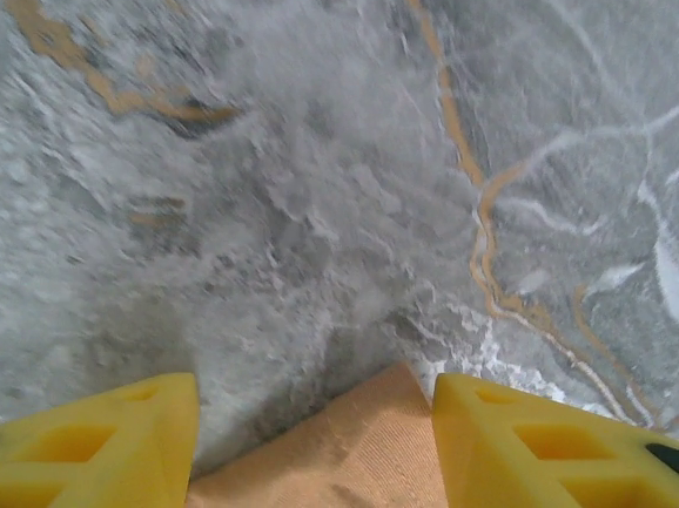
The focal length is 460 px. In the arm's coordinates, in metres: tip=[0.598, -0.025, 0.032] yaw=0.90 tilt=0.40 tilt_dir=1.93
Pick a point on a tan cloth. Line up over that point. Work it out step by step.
Tan cloth: pixel (364, 454)
Going straight down, the gripper lands at: (310, 389)
Error right in the picture ≈ 0.012 m
Error up in the picture ≈ -0.015 m
Picture right, in the arm's axes = (cos(yaw), sin(yaw)) = (cos(0.90), sin(0.90)) = (0.622, 0.783)
Picture up, in the arm's axes = (-sin(yaw), cos(yaw)) = (-0.783, 0.622)
Move = error right * picture right + error up * picture up = 0.012 * (0.622, 0.783) + (-0.015) * (-0.783, 0.622) = (0.019, 0.000) m
Goal = tip + move = (0.598, -0.025) + (0.019, 0.000) = (0.617, -0.025) m
Length of the move = sqrt(0.019^2 + 0.000^2) = 0.019 m
Already lined up (within 0.02 m)? 0.019 < 0.02, so yes
